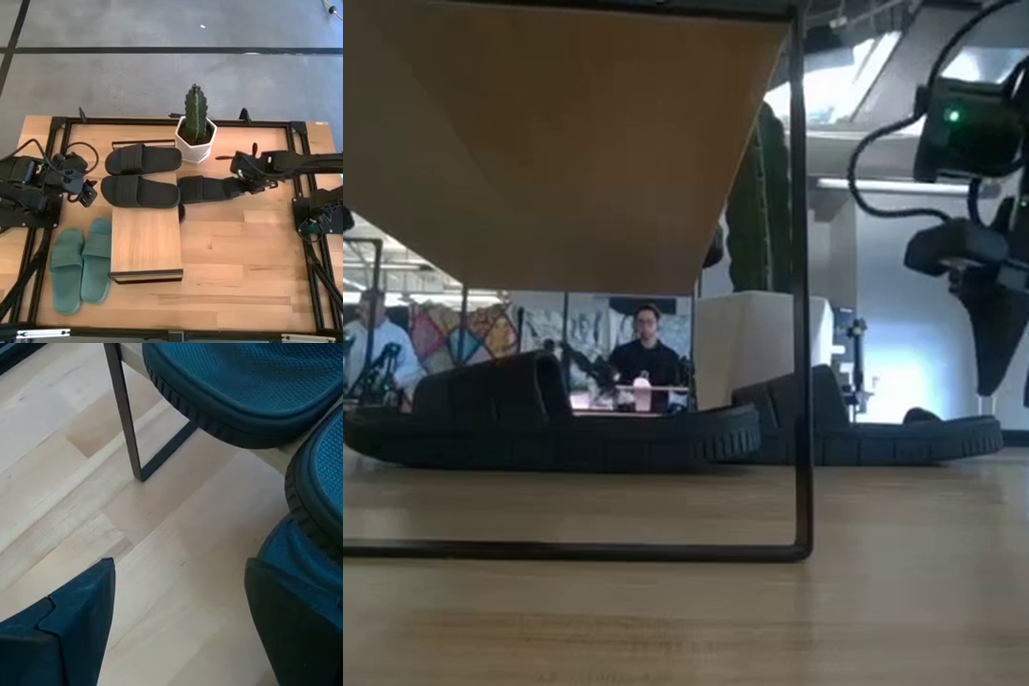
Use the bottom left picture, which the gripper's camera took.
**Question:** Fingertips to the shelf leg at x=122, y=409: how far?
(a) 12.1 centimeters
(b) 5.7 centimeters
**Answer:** a

